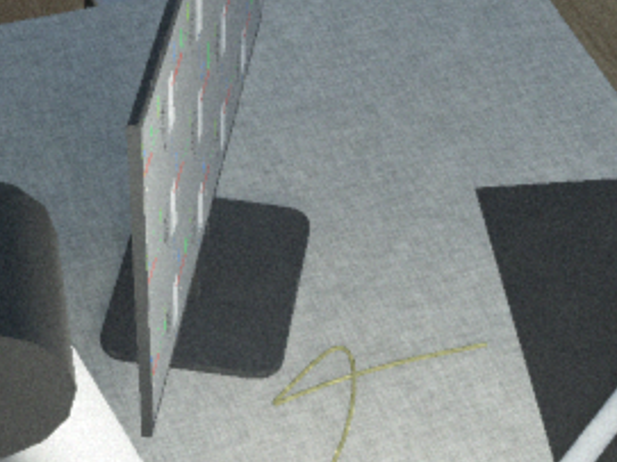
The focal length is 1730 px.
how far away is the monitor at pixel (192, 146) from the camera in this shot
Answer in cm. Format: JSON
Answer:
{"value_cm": 141}
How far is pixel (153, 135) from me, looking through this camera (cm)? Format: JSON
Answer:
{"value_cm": 122}
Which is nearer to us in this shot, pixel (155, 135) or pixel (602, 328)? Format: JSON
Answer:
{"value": "pixel (155, 135)"}
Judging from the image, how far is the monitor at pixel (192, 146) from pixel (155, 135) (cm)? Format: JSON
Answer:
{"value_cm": 18}
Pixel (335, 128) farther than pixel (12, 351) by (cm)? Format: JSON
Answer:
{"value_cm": 97}
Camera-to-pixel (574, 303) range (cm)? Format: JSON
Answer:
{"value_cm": 167}
